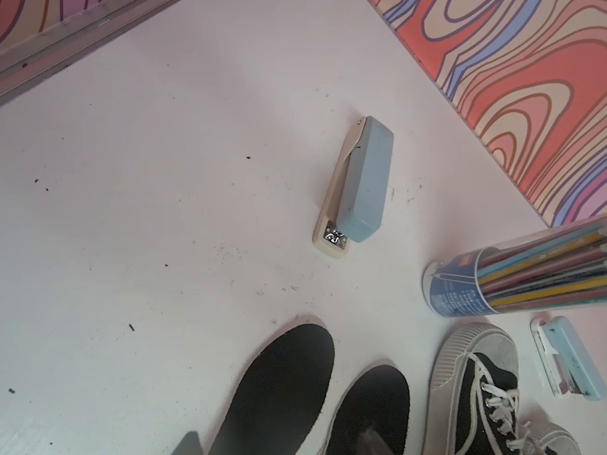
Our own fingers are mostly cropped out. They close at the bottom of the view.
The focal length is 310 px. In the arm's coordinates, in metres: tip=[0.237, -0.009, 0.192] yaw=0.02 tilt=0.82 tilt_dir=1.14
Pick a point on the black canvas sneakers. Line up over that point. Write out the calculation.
Black canvas sneakers: pixel (477, 433)
Where the gripper would land: (181, 392)
Error right in the image: about 0.272 m
Error up in the image: about -0.041 m
Image right, in the arm's axes = (cos(yaw), sin(yaw)) = (cos(0.02), sin(0.02)) = (1.000, 0.020)
Image up, in the arm's axes = (-sin(yaw), cos(yaw)) = (-0.020, 1.000)
Move = error right * image right + error up * image up = 0.272 * (1.000, 0.020) + (-0.041) * (-0.020, 1.000) = (0.273, -0.036) m
Target = tip + move = (0.237, -0.009) + (0.273, -0.036) = (0.510, -0.045) m
Distance to move = sqrt(0.273^2 + (-0.036)^2) = 0.275 m
Lined up before the move (within 0.02 m)? 0.275 >= 0.02, so no
